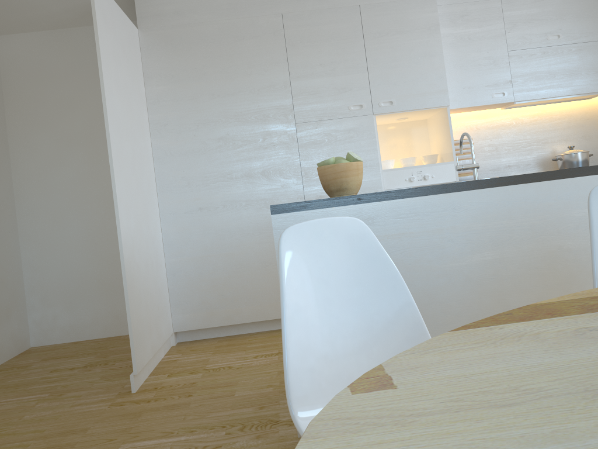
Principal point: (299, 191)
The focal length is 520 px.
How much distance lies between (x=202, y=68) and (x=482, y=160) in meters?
2.53

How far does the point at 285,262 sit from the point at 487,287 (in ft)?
4.24

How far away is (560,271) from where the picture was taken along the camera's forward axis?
215 centimetres

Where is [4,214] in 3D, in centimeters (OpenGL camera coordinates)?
(-243, -18, -427)

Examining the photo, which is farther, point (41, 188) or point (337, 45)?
point (41, 188)

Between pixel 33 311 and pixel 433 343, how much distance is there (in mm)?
4530

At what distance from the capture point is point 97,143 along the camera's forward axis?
14.7 feet

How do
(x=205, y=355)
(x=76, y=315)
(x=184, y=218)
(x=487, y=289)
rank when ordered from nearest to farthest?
(x=487, y=289)
(x=205, y=355)
(x=184, y=218)
(x=76, y=315)

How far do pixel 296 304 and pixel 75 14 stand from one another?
399 centimetres

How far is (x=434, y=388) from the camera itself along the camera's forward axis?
22.1 inches

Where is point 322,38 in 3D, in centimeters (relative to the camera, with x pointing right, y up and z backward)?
(18, 118, -396)

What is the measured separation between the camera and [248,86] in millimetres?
3935

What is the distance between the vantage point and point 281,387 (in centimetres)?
271

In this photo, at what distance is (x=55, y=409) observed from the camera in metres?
2.79

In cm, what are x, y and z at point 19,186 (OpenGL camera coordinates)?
(-241, 4, -446)

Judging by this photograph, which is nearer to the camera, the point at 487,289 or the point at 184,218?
the point at 487,289

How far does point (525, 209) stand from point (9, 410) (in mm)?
2887

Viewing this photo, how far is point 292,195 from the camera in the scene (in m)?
3.93

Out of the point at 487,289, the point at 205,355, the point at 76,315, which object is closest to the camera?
the point at 487,289

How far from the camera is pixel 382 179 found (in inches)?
156

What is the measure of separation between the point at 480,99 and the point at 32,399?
12.4 feet

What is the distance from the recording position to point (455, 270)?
214cm

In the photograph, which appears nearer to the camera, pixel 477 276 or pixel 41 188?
pixel 477 276
